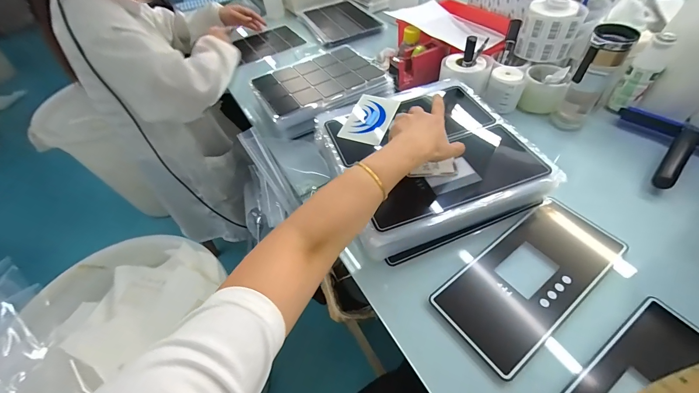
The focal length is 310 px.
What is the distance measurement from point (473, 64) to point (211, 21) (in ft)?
2.780

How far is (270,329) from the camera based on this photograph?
231mm

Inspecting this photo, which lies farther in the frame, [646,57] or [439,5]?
[439,5]

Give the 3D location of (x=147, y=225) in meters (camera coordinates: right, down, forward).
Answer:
(-0.925, 0.131, 1.424)

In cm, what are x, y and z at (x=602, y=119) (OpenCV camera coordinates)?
(53.8, -16.3, 66.0)

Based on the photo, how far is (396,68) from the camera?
72.6cm

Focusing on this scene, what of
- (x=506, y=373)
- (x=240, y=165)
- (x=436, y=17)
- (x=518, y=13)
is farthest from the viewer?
(x=240, y=165)

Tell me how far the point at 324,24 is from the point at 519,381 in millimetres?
1171

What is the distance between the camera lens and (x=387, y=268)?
0.467 metres

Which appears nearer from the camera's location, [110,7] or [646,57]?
[646,57]

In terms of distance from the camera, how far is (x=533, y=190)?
18.17 inches

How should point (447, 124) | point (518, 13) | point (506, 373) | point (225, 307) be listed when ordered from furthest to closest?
1. point (518, 13)
2. point (447, 124)
3. point (506, 373)
4. point (225, 307)

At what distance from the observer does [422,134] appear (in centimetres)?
42.1

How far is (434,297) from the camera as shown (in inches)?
17.25

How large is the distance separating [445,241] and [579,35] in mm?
536

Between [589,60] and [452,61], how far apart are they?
0.798 ft

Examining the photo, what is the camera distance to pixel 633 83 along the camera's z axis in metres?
0.615

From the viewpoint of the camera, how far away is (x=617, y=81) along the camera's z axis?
2.078 feet

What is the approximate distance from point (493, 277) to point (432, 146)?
0.691 feet

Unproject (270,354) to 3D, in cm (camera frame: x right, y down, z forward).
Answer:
(-5.9, 11.7, 23.1)

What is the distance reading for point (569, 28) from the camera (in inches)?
23.85

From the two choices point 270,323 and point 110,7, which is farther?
point 110,7

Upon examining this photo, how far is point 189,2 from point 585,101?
1.520 metres
